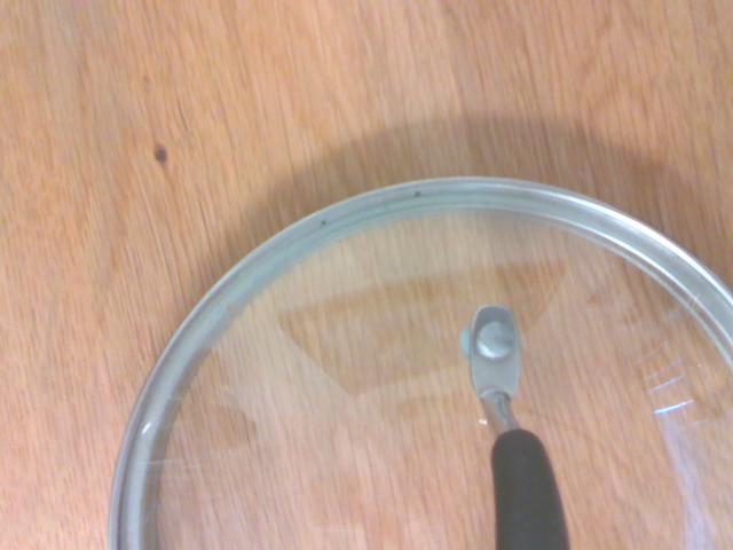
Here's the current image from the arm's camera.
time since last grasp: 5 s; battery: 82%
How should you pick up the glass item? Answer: Grip it firmly by the dark handle and lift it gently, keeping the glass from knocking against anything.
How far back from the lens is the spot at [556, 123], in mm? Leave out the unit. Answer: 182
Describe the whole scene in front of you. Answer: A round, clear glass lid with a silver metal rim rests on a light brown wooden surface, partly cut off by the edges of the view. A dark handle is attached to it by a grey metal bracket with a round fastener. A soft shadow falls on the wood beyond the rim, and there are reflections on the glass.
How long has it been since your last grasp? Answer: It has been 5 seconds since my last grasp.
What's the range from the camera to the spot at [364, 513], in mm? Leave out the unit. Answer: 183
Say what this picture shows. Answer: It shows part of a clear glass lid with a metal rim and a dark handle, lying on a wooden surface.
